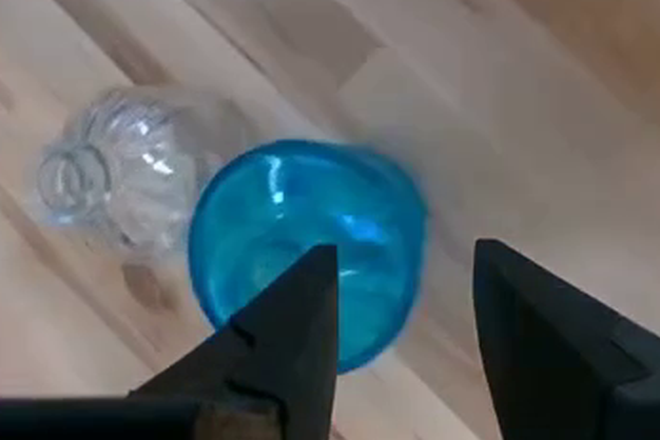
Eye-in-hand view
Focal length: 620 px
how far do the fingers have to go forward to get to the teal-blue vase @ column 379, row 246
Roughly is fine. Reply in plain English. 56 millimeters along the approach axis.
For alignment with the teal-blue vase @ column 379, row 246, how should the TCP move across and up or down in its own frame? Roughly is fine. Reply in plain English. It's 2 millimeters to the left and 26 millimeters down in the gripper's frame.
